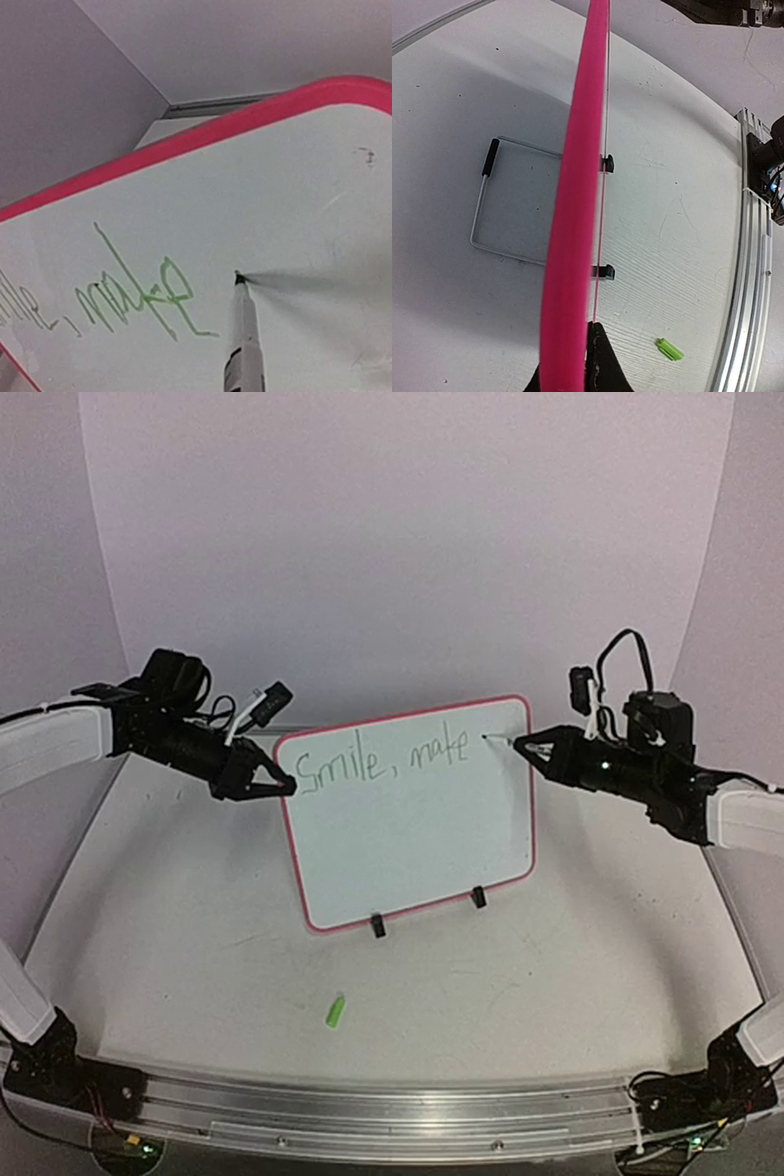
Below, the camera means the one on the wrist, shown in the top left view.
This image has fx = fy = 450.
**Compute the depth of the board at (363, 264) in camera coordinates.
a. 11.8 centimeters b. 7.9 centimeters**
a.

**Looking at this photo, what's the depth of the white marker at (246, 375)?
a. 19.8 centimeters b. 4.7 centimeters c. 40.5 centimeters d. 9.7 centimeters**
d.

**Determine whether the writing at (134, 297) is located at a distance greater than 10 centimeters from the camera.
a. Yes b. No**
a.

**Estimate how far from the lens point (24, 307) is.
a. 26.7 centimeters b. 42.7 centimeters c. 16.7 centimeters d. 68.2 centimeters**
a.

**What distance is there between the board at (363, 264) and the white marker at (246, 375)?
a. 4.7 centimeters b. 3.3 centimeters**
a.

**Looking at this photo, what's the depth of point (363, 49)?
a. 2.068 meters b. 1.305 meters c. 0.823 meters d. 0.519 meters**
d.

